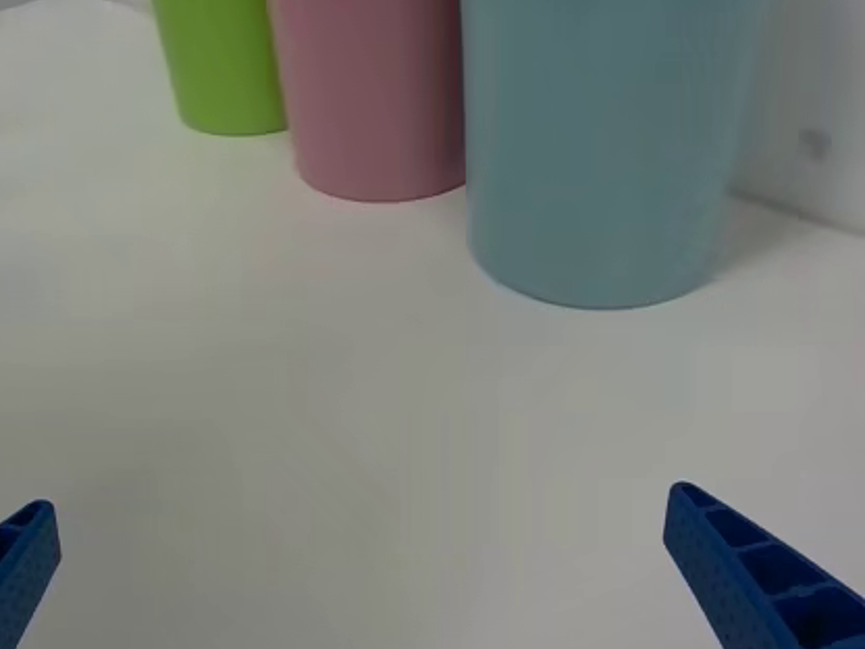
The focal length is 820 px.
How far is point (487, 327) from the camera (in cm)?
45.4
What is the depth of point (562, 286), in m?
0.46
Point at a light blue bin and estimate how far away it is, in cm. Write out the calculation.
Location: (610, 21)
Edge pixels: (463, 73), (754, 60)
Size in pixels = √((754 - 463)² + (73 - 60)²) = 291 px
True size ≈ 14.2 cm
Distance from the camera = focal length × true size / size in pixels = 820 × 14.2 / 291 = 40.0 cm
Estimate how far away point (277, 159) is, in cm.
64.4
